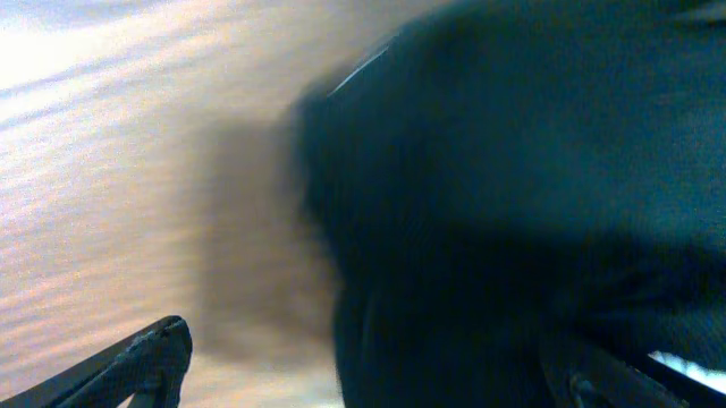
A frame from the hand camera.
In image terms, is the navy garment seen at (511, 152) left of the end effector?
nope
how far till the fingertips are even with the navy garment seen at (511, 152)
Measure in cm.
4.0 centimeters
